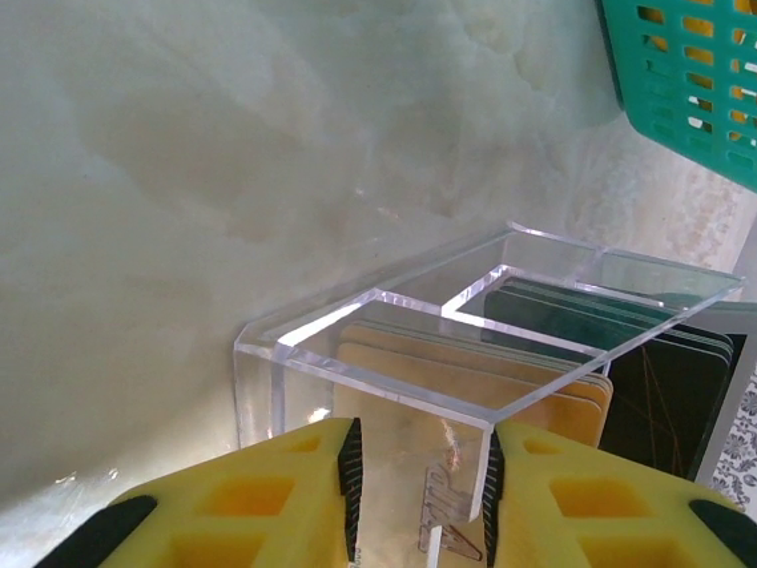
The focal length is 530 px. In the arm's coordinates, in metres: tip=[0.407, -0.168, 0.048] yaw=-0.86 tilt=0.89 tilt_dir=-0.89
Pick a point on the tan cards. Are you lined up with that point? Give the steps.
Tan cards: at (530, 385)
Going straight down, the gripper lands at: (421, 444)
Error right in the picture ≈ 0.019 m
Error up in the picture ≈ 0.008 m
Picture right, in the arm's axes = (cos(yaw), sin(yaw)) = (cos(-0.86), sin(-0.86)) = (0.652, -0.758)
Picture up, in the arm's axes = (-sin(yaw), cos(yaw)) = (0.758, 0.652)
Move = error right · picture right + error up · picture up = 0.019 · (0.652, -0.758) + 0.008 · (0.758, 0.652) = (0.018, -0.009) m
Goal = tip + move = (0.407, -0.168) + (0.018, -0.009) = (0.425, -0.177) m
Distance to move = √(0.018² + (-0.009)²) = 0.02012 m
Lined up (within 0.02 m)? 0.02012 ≥ 0.02, so no
